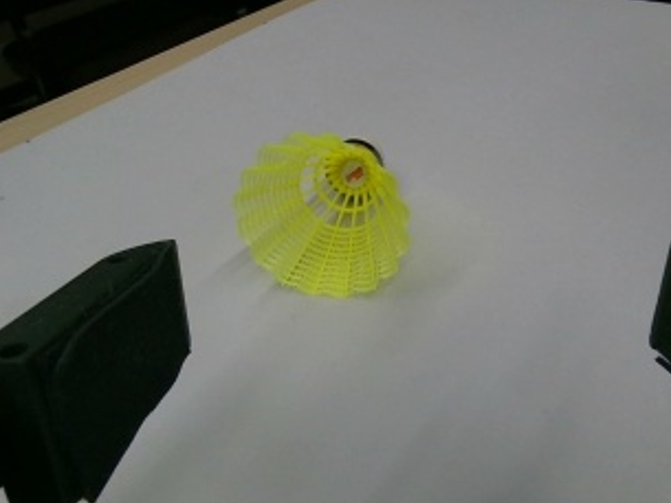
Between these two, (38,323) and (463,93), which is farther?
(463,93)

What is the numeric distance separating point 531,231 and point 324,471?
12.7 cm

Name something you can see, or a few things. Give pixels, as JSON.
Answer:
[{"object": "shuttlecock", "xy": [324, 214]}]

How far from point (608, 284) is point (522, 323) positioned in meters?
0.040

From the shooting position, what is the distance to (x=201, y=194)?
0.247 metres

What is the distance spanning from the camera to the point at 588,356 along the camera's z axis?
0.153 m

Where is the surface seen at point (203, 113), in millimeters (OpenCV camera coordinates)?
(-81, -86, 308)

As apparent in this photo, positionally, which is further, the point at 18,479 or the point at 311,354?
the point at 311,354

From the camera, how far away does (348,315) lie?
7.08 inches

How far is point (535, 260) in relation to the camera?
18.6 cm

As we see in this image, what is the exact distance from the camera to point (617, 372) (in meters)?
0.147

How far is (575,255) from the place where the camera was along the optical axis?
185 mm

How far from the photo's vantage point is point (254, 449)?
149 millimetres

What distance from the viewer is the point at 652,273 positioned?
173mm

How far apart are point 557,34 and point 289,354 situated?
0.315 metres

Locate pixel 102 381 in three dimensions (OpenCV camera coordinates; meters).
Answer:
(-0.033, 0.019, 0.072)

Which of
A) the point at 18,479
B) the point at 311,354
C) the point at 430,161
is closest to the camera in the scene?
the point at 18,479

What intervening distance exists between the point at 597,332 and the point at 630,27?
0.962 feet
